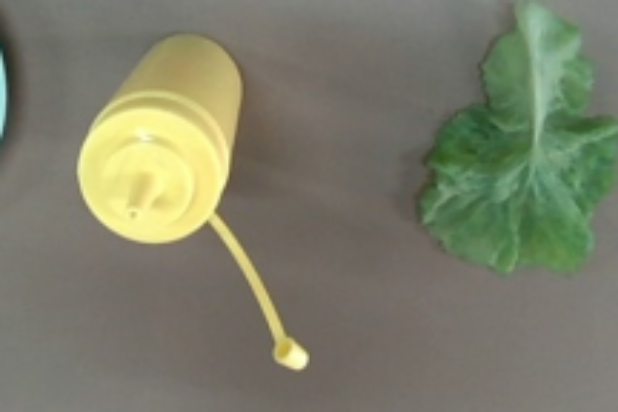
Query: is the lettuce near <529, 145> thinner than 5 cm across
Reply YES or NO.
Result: NO
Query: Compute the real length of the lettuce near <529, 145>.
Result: 15.9 cm
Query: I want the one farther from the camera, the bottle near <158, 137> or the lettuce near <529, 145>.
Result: the lettuce
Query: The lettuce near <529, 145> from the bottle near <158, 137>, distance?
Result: 24.8 cm
